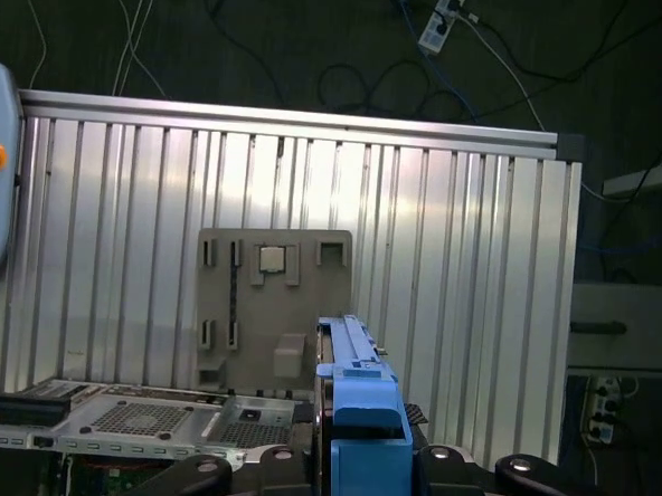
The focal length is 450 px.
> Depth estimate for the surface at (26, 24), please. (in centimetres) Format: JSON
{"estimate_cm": 148.4}
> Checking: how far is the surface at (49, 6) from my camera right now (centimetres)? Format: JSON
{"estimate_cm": 148.5}
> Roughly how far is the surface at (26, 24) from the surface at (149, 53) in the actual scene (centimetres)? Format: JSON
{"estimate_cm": 44.1}
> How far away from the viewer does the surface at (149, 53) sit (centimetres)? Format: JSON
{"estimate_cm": 147.0}
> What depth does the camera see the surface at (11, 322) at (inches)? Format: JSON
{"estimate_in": 23.6}
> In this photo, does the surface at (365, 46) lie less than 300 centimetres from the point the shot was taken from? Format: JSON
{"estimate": true}
